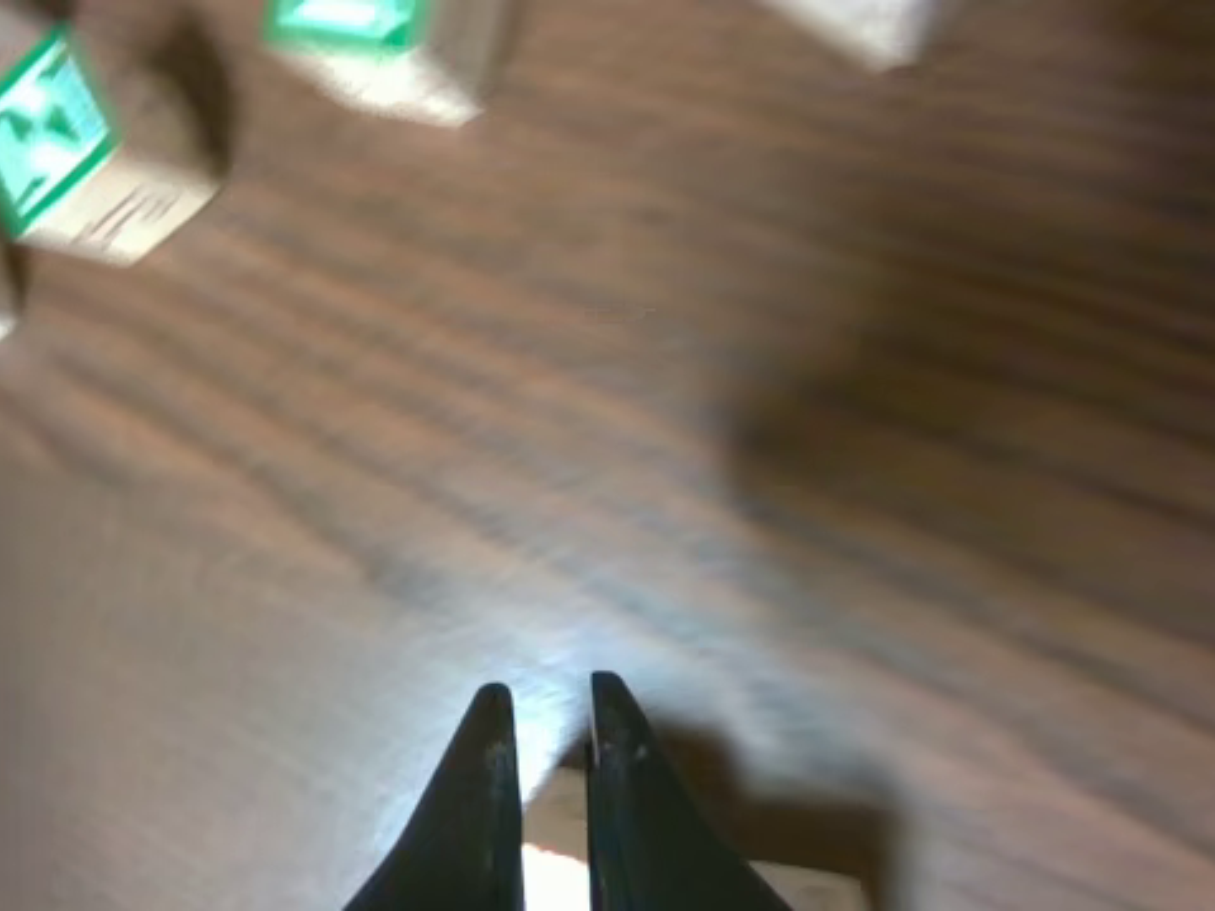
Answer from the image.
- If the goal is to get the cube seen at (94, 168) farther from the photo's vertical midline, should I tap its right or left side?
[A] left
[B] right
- B
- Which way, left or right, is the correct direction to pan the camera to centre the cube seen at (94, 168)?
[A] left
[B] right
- A
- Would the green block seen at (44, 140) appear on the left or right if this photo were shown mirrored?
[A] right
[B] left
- A
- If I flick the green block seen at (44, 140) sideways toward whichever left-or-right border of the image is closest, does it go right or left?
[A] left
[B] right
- A
